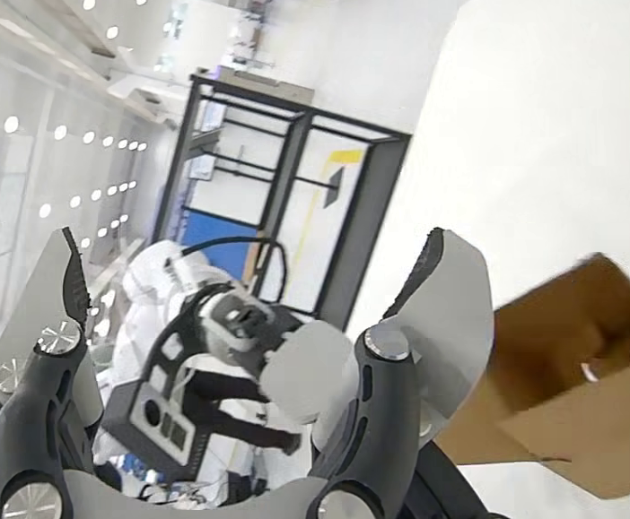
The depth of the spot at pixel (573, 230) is forty centimetres.
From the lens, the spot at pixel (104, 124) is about five hundred sixty-seven centimetres away.
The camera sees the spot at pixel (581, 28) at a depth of forty-four centimetres.
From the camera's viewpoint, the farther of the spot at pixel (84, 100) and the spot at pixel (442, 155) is the spot at pixel (84, 100).
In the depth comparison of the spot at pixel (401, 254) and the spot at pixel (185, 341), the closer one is the spot at pixel (185, 341).
